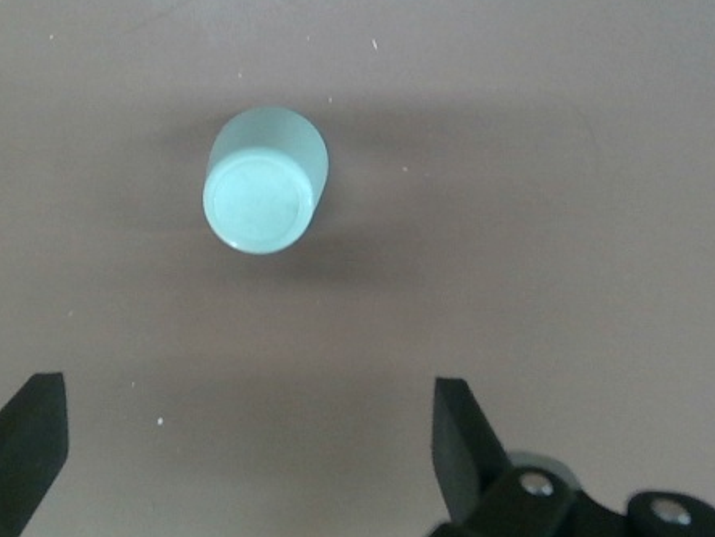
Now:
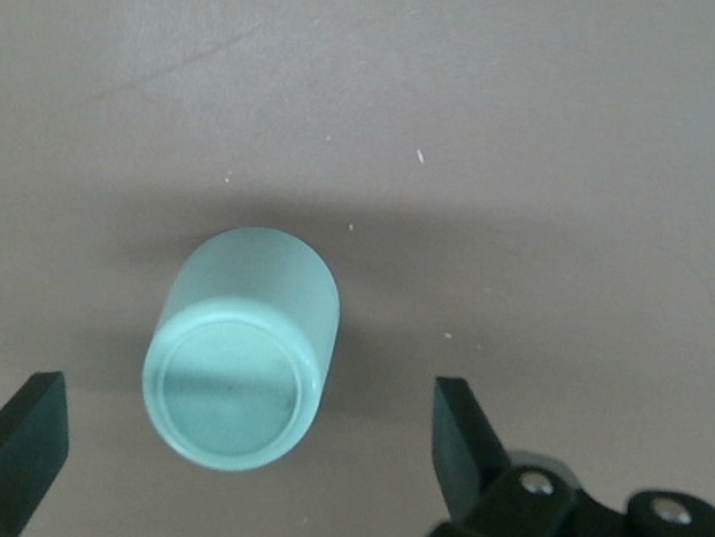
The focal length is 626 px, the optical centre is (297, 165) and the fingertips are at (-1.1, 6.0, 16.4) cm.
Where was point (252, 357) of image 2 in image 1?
[269, 182]
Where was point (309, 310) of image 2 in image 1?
[305, 153]
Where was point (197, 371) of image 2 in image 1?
[235, 195]
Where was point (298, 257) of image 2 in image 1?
[295, 120]
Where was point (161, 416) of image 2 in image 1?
[217, 223]
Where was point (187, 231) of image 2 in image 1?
[216, 115]
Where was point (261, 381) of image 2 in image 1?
[276, 196]
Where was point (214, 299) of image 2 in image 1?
[241, 149]
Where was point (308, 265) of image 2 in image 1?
[302, 126]
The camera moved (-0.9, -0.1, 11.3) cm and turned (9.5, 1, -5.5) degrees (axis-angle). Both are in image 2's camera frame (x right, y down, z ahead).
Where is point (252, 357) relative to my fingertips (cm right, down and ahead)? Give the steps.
Same point in image 1: (269, 182)
Lens distortion: small
Without the rotation = (269, 182) rotated by (-9.5, -1, 5.5) degrees = (251, 284)
Disparity in y = 284 − 357 = -73 px
Pixels from centre = 284 − 165 = 119 px
Depth = (focal length × move down − pixels from centre × move ahead) ÷ disparity = (626 × (-0.1) − 119 × 11.3) ÷ (-73) = (-62.6 − 1344.7) ÷ (-73) = -1407.3 ÷ (-73) = 19.3 cm
Right of the camera = (x − centre x) × depth ÷ focal length = (252 − 297) × 19.3 ÷ 626 = -1.4 cm
Down from the camera = (y − centre y) × depth ÷ focal length = (357 − 165) × 19.3 ÷ 626 = 5.9 cm
Offset = (right, down, depth) − fingertips = (-1.4, 5.9, 19.3) − (-1.1, 6.0, 16.4) = (-0.3, -0.1, 2.9) cm
Is that point where the fingertips would close? no
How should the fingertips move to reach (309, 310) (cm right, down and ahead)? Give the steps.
Same point in image 1: (305, 153)
Lens distortion: small
Without the rotation = (305, 153) rotated by (-9.5, -1, 5.5) degrees = (290, 258)
Disparity in y = 258 − 310 = -52 px
Pixels from centre = 258 − 165 = 93 px
Depth = (focal length × move down − pixels from centre × move ahead) ÷ disparity = (626 × (-0.1) − 93 × 11.3) ÷ (-52) = (-62.6 − 1050.9) ÷ (-52) = -1113.5 ÷ (-52) = 21.4 cm
Right of the camera = (x − centre x) × depth ÷ focal length = (309 − 297) × 21.4 ÷ 626 = 0.4 cm
Down from the camera = (y − centre y) × depth ÷ focal length = (310 − 165) × 21.4 ÷ 626 = 5.0 cm
Offset = (right, down, depth) − fingertips = (0.4, 5.0, 21.4) − (-1.1, 6.0, 16.4) = (1.5, -1.0, 5.0) cm
Is that point where the fingertips would close? no
